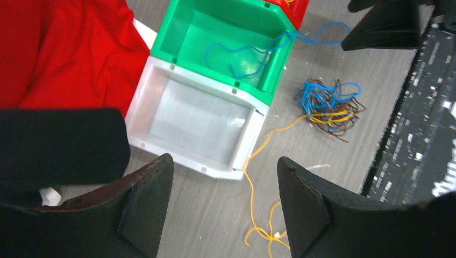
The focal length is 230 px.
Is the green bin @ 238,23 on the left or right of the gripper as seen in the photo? right
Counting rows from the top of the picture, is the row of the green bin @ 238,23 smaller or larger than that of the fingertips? smaller
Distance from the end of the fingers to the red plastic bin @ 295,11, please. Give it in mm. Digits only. 284
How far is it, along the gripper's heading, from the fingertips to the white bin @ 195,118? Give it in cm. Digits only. 18.1
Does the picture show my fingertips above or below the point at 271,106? below
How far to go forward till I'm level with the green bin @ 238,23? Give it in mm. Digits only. 286
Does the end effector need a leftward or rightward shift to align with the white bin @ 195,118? left
